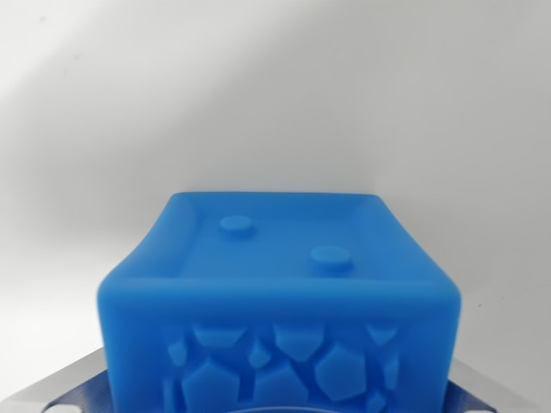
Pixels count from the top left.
[request] For the log: distance between point <126, 79> and point <415, 349>? [m] Tell me briefly.
[reply] approx 0.085 m
[request] What's the depth to point <415, 349>? [m] Answer in a sentence.
[reply] I'd estimate 0.072 m.
[request] Give me the range from the camera to point <39, 40>. [m] Tell me briefly.
[reply] 0.100 m.
[request] From this vantage point, how far off is point <126, 79>? [m] Tell me briefly.
[reply] About 0.103 m.
